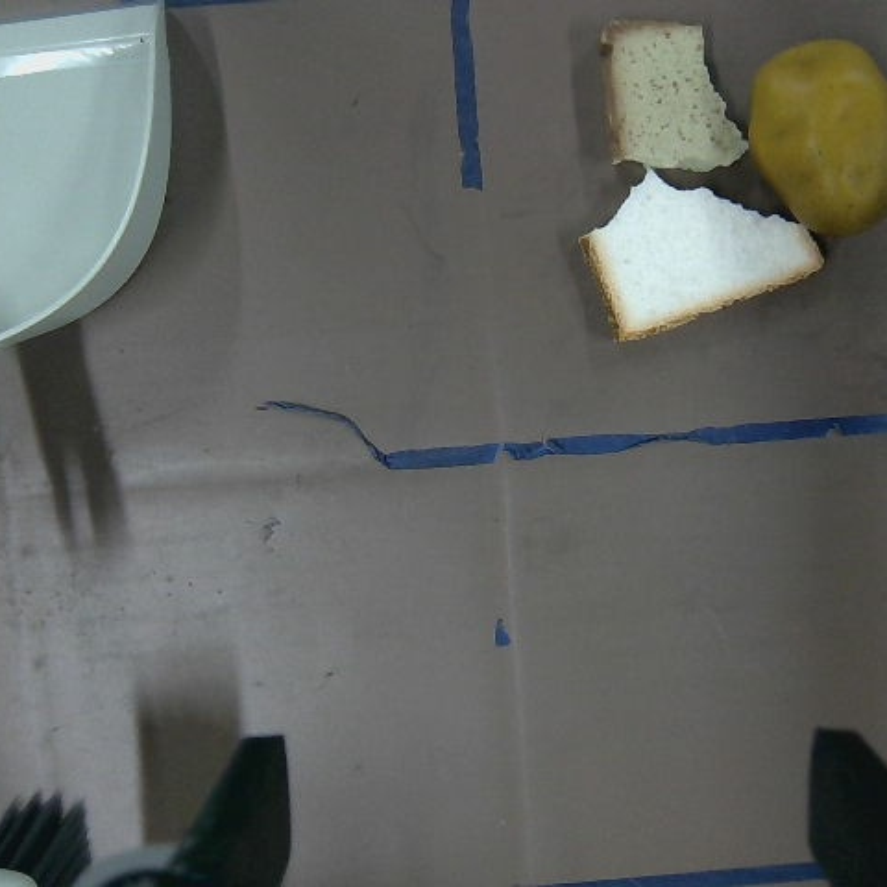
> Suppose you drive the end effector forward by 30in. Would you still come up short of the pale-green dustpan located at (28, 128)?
No
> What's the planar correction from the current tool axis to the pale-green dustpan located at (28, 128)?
Move 23.8cm left and 18.4cm up.
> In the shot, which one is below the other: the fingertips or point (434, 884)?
Point (434, 884) appears below the fingertips in the shot.
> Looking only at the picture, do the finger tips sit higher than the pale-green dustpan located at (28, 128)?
No.
